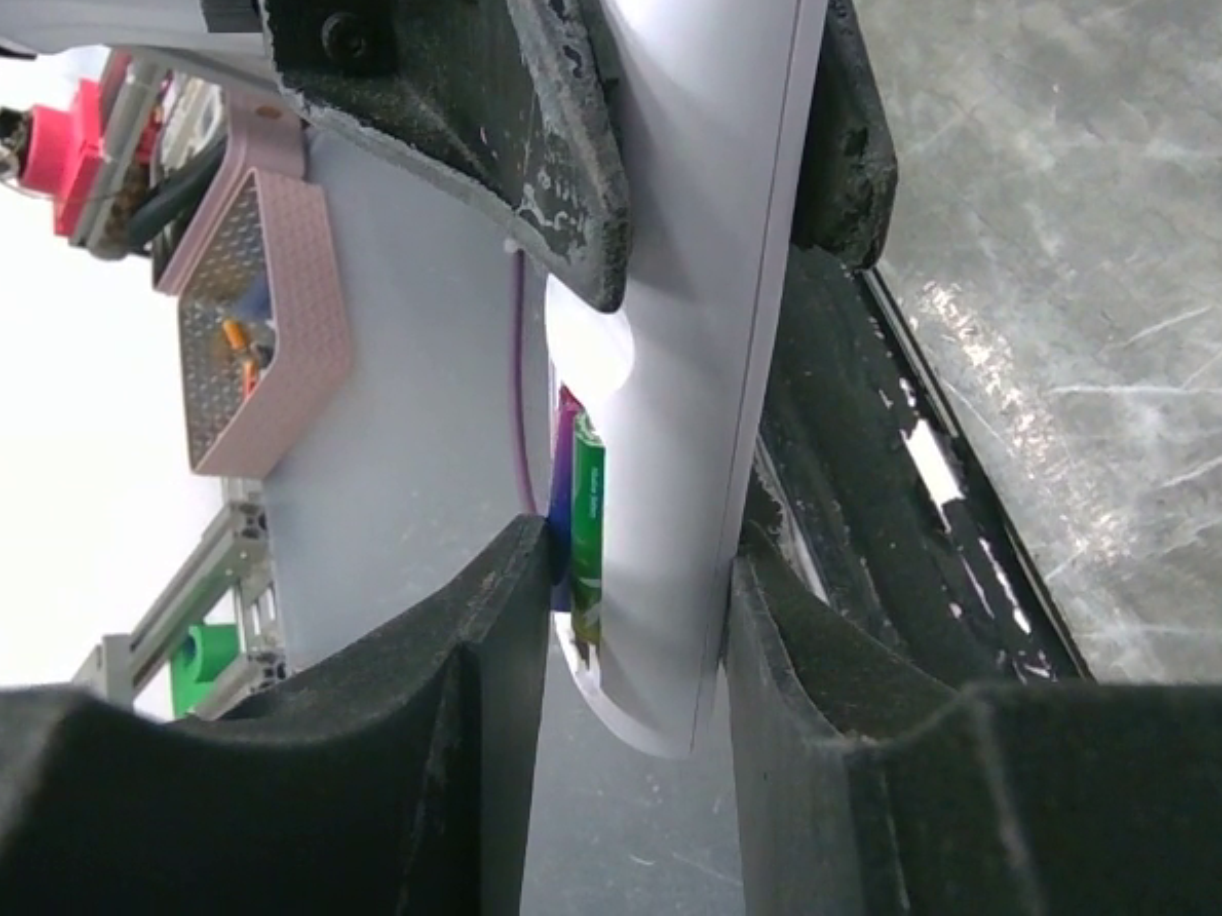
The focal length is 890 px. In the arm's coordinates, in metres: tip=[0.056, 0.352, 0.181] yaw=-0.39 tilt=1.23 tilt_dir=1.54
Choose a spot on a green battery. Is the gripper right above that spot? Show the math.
Green battery: at (588, 444)
Going straight down, the gripper lands at: (1057, 563)
Gap right in the image ≈ 0.018 m (as if seen from straight overhead; perspective puts the point's pixel left of the landing spot)
Gap up in the image ≈ 0.009 m
Image right, in the arm's axes = (cos(yaw), sin(yaw)) = (cos(-0.39), sin(-0.39)) = (0.925, -0.380)
Image up, in the arm's axes = (-sin(yaw), cos(yaw)) = (0.380, 0.925)
Move = gap right · image right + gap up · image up = 0.018 · (0.925, -0.380) + 0.009 · (0.380, 0.925) = (0.020, 0.001) m
Target = tip + move = (0.056, 0.352) + (0.020, 0.001) = (0.076, 0.353) m
Distance to move = √(0.020² + 0.001²) = 0.02002 m
Lined up (within 0.02 m)? 0.02002 ≥ 0.02, so no
